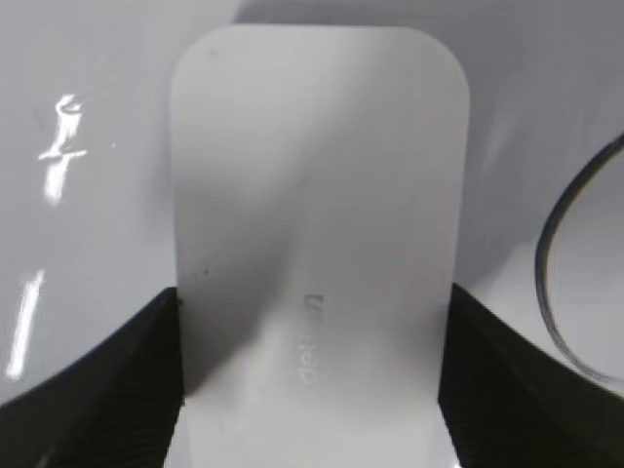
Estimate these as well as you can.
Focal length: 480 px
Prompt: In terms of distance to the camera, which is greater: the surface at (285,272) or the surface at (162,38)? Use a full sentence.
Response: Of the surface at (285,272) and the surface at (162,38), the one with the larger depth is the surface at (162,38).

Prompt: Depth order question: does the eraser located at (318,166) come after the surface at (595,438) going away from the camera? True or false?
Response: true

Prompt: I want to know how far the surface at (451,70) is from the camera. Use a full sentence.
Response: The estimated depth of the surface at (451,70) from the camera is 9.6 cm.

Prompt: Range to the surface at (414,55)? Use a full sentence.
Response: Judging by eye, the surface at (414,55) is 9.5 cm from the camera.

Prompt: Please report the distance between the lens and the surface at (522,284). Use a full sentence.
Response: The surface at (522,284) appears at a camera distance of 14.9 cm.

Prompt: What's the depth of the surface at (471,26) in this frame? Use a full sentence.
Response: The range from the camera to the surface at (471,26) is 13.0 cm.

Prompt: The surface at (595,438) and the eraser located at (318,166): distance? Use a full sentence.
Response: A straight line from the surface at (595,438) to the eraser located at (318,166) would be 6.4 cm long.

